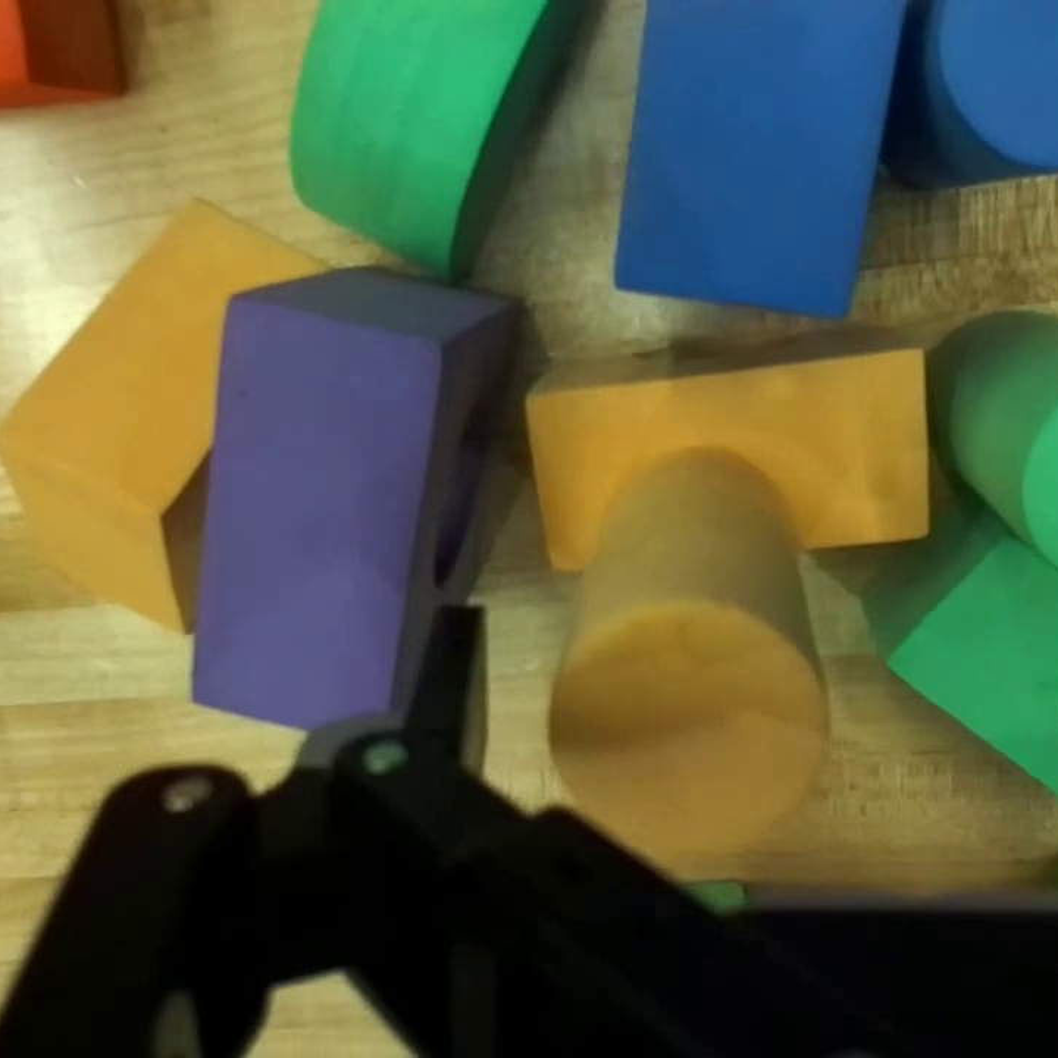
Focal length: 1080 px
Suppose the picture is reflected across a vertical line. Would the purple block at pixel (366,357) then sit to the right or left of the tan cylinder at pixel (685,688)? right
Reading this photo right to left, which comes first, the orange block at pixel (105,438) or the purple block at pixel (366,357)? the purple block
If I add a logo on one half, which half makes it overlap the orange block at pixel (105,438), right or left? left
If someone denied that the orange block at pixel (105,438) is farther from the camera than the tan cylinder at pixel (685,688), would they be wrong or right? wrong
